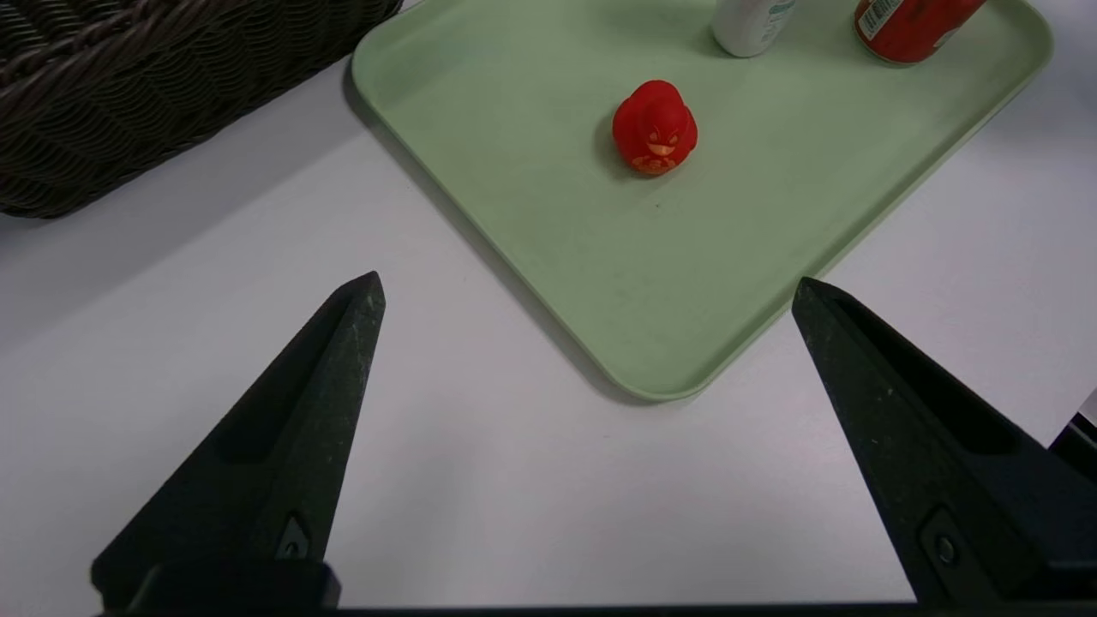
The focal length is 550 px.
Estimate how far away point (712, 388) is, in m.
0.279
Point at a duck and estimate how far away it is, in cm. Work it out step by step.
Location: (653, 128)
Edge pixels: (631, 94), (675, 167)
Size in pixels = √((675 - 631)² + (167 - 94)²) = 85 px
Real size ≈ 4.6 cm
Distance from the camera = focal length × real size / size in pixels = 550 × 4.6 / 85 = 29.8 cm
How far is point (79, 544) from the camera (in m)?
0.237
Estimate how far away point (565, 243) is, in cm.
29.6
